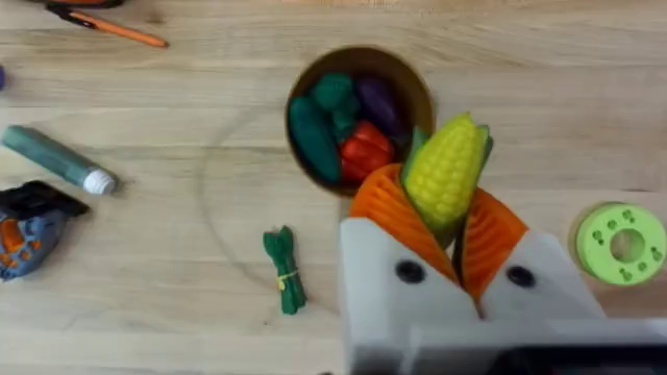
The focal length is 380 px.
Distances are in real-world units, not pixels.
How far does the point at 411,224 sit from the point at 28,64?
57.2 cm

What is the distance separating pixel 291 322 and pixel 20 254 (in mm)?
318

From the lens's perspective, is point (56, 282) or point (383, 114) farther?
point (56, 282)

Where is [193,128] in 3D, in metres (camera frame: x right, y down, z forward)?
(-0.172, -0.079, 0.475)

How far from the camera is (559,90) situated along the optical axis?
45.7 centimetres

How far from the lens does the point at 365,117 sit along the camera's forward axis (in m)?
0.393

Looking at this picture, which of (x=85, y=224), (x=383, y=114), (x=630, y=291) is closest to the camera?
(x=383, y=114)

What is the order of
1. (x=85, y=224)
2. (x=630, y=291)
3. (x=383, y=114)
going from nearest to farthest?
1. (x=383, y=114)
2. (x=630, y=291)
3. (x=85, y=224)

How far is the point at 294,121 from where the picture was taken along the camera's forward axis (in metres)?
0.373

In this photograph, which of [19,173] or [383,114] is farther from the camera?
[19,173]

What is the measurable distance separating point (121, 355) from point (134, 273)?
0.097 meters

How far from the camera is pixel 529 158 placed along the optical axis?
0.450 meters

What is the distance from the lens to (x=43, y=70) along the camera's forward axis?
494 mm

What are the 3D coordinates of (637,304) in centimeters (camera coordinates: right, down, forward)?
(34.7, 12.8, 42.9)

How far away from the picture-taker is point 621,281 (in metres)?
0.411

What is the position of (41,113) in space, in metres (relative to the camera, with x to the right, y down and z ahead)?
(-0.372, -0.101, 0.487)

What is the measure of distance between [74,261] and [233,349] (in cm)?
22.5

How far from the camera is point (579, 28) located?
463 mm

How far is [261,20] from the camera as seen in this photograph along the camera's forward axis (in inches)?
19.10

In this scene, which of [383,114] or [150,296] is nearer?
[383,114]

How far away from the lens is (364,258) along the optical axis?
0.476 feet

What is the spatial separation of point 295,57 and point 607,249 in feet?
1.408

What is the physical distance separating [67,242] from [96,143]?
5.02 inches
